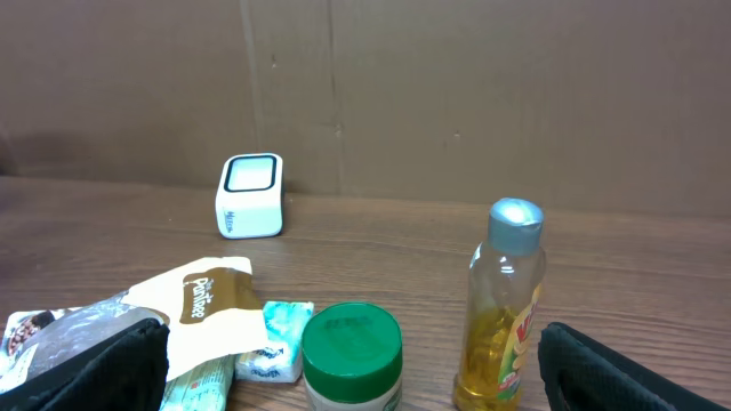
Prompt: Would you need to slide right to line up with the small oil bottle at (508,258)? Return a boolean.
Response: True

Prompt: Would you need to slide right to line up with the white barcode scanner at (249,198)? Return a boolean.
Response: False

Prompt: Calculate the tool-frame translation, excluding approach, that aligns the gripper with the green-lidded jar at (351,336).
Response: Left: 0.8 cm, down: 10.3 cm

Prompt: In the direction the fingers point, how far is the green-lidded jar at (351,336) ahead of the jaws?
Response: About 10.7 cm

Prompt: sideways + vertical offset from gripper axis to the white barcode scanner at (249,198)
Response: Left: 15.7 cm, down: 13.2 cm

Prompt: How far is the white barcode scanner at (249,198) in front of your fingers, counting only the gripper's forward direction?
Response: About 39.2 cm

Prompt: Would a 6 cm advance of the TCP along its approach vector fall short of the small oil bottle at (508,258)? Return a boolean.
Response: True

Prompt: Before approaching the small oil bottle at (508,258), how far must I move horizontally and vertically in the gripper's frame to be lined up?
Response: Right: 8.7 cm, down: 5.0 cm

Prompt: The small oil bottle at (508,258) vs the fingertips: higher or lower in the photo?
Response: Higher

